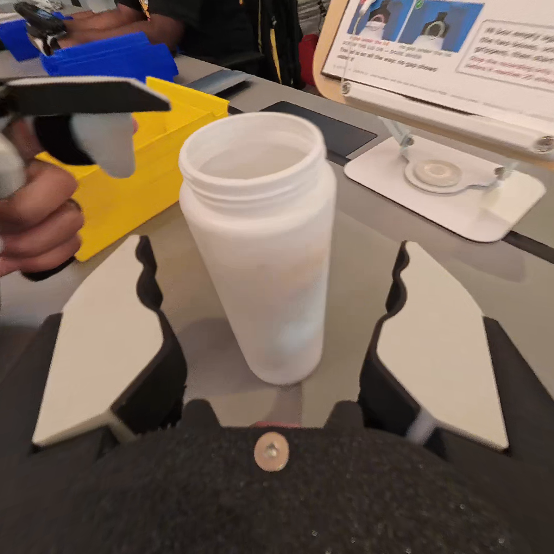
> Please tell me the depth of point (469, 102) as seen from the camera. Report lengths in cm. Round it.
24 cm, roughly.
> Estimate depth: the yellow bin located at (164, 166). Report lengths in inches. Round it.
Somewhere near 14 in.
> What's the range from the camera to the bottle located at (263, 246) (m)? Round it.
Approximately 0.12 m.
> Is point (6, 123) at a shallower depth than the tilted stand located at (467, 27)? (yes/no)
Yes.
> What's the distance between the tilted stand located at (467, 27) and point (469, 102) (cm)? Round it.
~6 cm
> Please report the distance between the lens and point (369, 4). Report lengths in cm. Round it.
Estimated at 27 cm.
